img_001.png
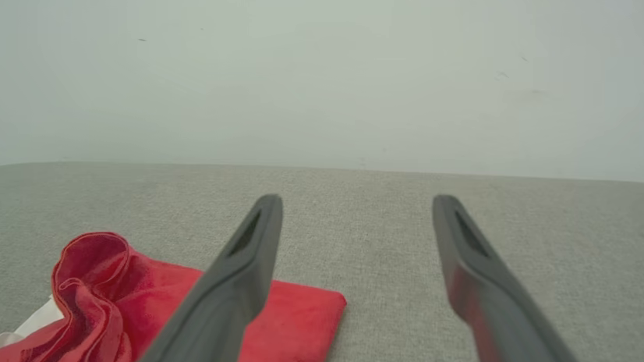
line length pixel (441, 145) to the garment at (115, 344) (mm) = 538
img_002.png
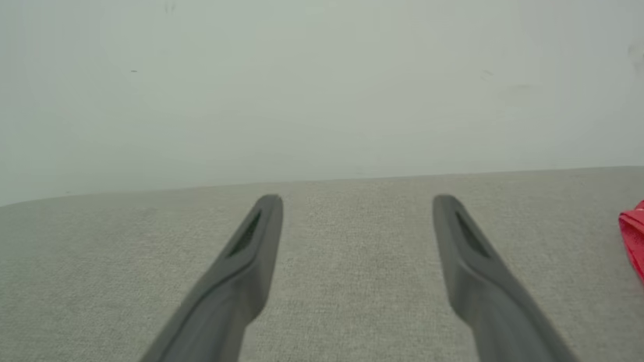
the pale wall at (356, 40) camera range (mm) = 592
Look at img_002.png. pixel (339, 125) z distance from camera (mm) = 656
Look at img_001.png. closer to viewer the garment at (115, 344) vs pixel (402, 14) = garment at (115, 344)
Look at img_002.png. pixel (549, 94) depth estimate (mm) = 558
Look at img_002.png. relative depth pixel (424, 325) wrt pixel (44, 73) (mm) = -500
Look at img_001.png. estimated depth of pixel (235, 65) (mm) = 658
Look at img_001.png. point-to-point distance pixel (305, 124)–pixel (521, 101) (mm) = 353
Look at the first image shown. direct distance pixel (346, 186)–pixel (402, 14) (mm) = 290
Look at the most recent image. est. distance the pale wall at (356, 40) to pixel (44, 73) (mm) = 603
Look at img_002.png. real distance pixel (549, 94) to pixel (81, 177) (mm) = 912
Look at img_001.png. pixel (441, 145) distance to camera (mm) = 626
